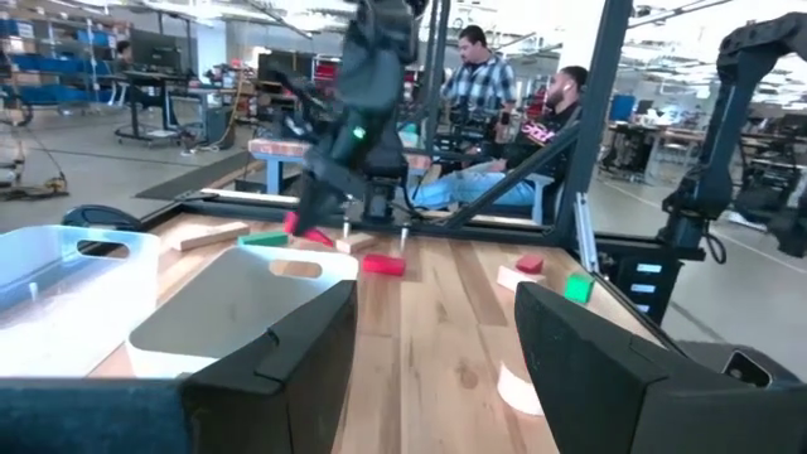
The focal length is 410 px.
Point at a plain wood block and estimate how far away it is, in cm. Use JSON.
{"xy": [225, 232], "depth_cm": 66.2}
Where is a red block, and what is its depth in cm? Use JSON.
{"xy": [380, 264], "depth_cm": 60.5}
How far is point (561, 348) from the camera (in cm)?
8.4
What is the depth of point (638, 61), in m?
3.926
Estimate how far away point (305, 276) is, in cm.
46.1
